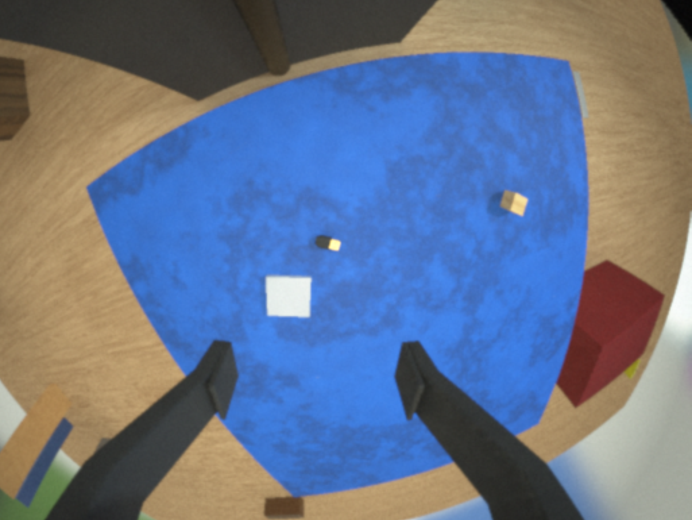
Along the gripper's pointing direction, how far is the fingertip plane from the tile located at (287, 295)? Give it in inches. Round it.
10
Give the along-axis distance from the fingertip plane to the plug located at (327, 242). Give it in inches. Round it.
10
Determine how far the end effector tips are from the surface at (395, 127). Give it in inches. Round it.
12
